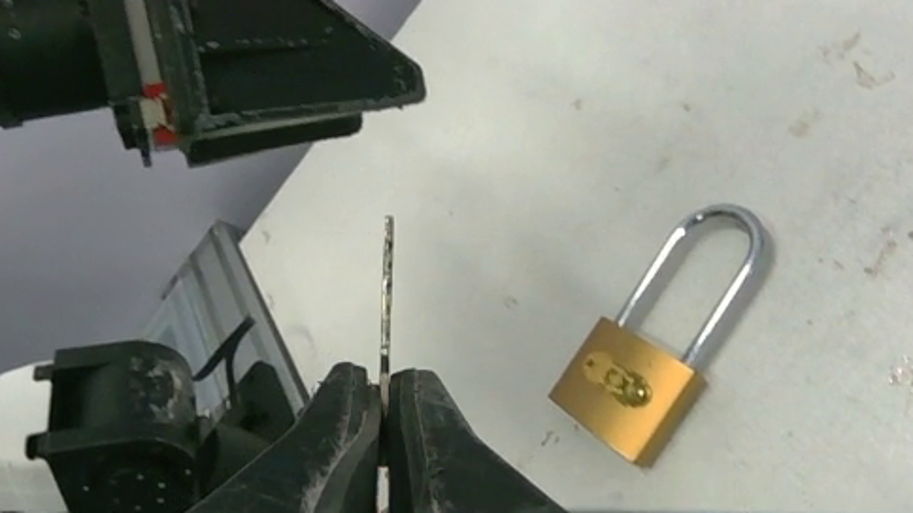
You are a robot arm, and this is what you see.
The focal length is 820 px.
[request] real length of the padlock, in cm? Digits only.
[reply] 11.6
